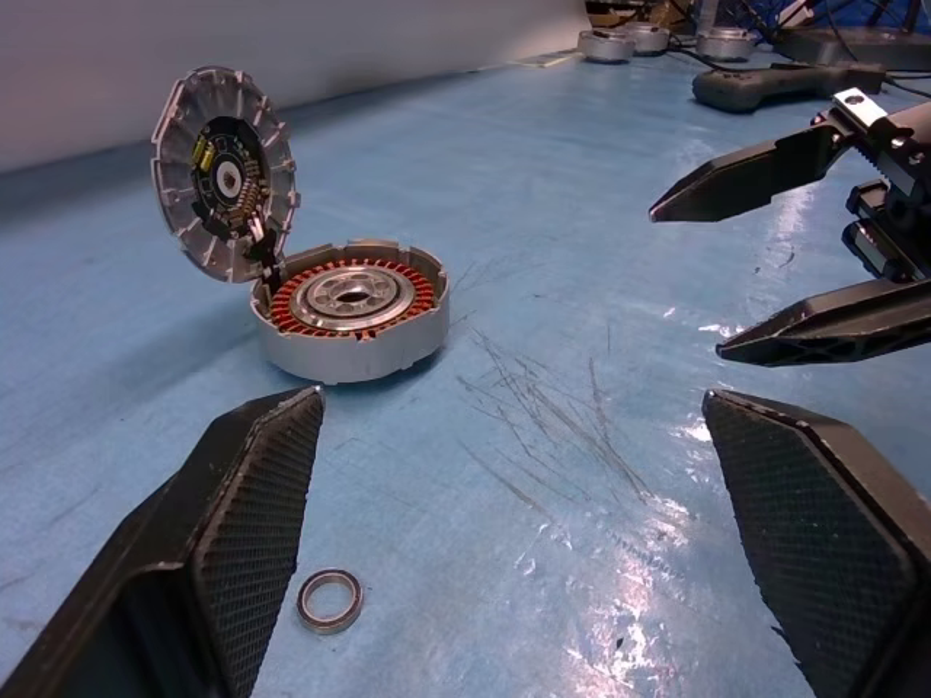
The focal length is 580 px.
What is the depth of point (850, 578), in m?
0.068
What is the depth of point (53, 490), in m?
0.214
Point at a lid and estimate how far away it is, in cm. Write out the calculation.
Pixel: (221, 163)
Opposite edges: (197, 70), (251, 278)
Size in the image = √((251 − 197)² + (278 − 70)²) = 215 px
Actual size ≈ 9.2 cm
Distance = focal length × actual size / size in the image = 580 × 9.2 / 215 = 24.8 cm
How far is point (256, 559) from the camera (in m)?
0.075
